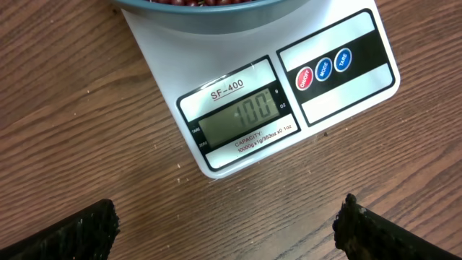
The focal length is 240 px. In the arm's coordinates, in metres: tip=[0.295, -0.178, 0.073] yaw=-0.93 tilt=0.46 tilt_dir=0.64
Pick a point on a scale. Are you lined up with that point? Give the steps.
Scale: pixel (262, 85)
Where the gripper would land: (231, 176)
Gap right in the image ≈ 0.021 m
Gap up in the image ≈ 0.064 m
Image right, in the arm's axes = (cos(yaw), sin(yaw)) = (cos(-0.93), sin(-0.93)) = (0.598, -0.802)
Image up, in the arm's axes = (-sin(yaw), cos(yaw)) = (0.802, 0.598)
Move = gap right * image right + gap up * image up = 0.021 * (0.598, -0.802) + 0.064 * (0.802, 0.598) = (0.064, 0.021) m
Target = tip + move = (0.295, -0.178) + (0.064, 0.021) = (0.359, -0.157) m
Distance to move = sqrt(0.064^2 + 0.021^2) = 0.067 m
Lined up (within 0.02 m)? 0.067 >= 0.02, so no
